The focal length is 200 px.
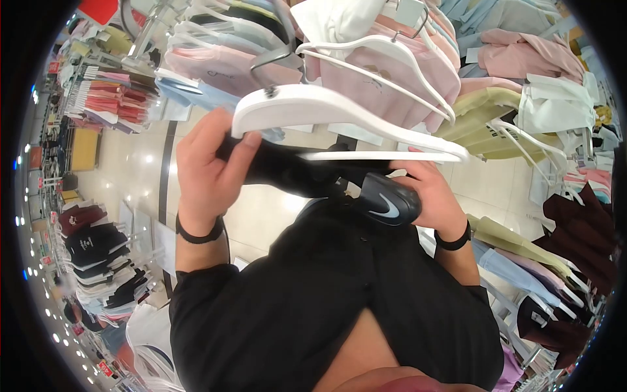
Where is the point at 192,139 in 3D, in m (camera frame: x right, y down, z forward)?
(-0.118, -0.049, 0.151)

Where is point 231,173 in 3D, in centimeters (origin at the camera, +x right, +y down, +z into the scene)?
(-8.3, -1.9, 17.3)

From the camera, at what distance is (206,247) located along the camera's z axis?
10.22 inches

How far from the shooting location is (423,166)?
0.28 m

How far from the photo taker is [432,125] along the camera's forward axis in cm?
56.5

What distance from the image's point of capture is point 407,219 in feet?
0.88

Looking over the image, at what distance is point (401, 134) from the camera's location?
0.14m

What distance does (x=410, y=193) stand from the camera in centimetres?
26.8

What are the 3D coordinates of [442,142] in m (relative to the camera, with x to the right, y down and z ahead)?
(0.116, -0.048, 0.162)

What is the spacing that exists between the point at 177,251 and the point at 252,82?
525 mm

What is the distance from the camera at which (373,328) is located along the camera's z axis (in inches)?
6.37

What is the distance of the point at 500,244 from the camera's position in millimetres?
416

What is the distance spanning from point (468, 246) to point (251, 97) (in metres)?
0.41

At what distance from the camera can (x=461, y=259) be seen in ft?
0.96
